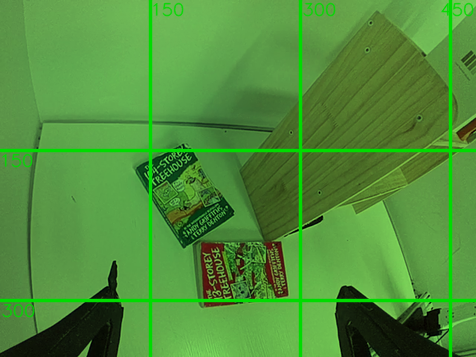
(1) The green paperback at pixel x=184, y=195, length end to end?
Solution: about 19.4 cm
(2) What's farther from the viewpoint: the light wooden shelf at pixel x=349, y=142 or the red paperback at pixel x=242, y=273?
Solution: the red paperback
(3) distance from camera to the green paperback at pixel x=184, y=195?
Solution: about 52.2 cm
